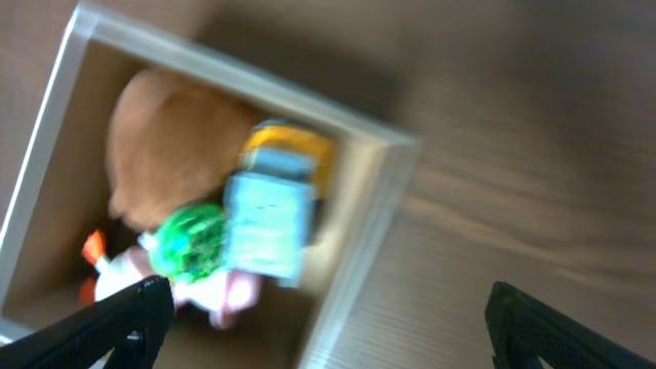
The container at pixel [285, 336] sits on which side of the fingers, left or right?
left
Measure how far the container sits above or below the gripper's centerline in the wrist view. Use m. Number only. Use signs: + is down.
+0.169
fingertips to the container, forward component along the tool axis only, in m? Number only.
0.134
